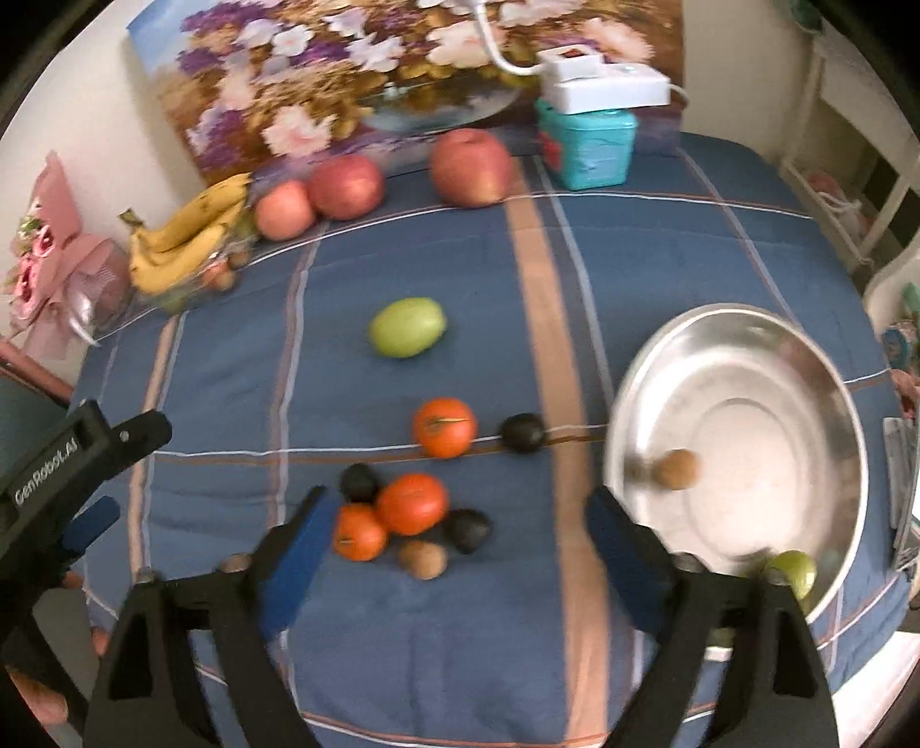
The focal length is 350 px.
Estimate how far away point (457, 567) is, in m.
0.191
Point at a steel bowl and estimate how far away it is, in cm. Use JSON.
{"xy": [733, 385], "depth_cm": 19.6}
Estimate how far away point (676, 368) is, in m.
0.201
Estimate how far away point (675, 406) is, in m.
0.200
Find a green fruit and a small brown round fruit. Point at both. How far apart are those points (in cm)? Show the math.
Green fruit: pixel (407, 328), depth ≈ 22.4 cm
Small brown round fruit: pixel (675, 471), depth ≈ 16.6 cm
Offset across the image ≈ 17.6 cm
Depth offset = 22.4 − 16.6 = 5.8 cm
Straight-line distance = √(offset across the image² + depth offset²) = √(17.6² + 5.8²) = 18.5 cm
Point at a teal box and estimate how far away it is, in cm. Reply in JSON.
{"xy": [586, 149], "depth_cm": 24.1}
